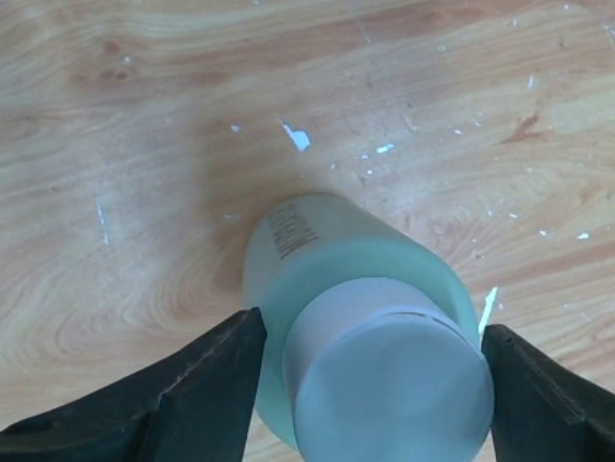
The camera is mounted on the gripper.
Q: Depth-wise, which is further back, point <342, 276> or point <390, 9>?
A. point <342, 276>
B. point <390, 9>
A: B
Q: Looking at this photo, what's the depth of point <178, 384>?
A. 10 centimetres
B. 37 centimetres
C. 19 centimetres
A: A
Q: depth from camera for point <311, 84>
A. 26 centimetres
B. 7 centimetres
C. 17 centimetres
D. 10 centimetres
A: A
Q: For the log: distance between point <447, 84> and point <342, 276>?
A. 52 centimetres
B. 16 centimetres
C. 9 centimetres
D. 29 centimetres
A: B
Q: How far into the scene is point <185, 66>, counting from the camera?
A. 14 centimetres
B. 25 centimetres
C. 8 centimetres
D. 5 centimetres
A: B
Q: From the camera, how far is point <285, 5>?
A. 44 centimetres
B. 15 centimetres
C. 25 centimetres
D. 75 centimetres
A: C
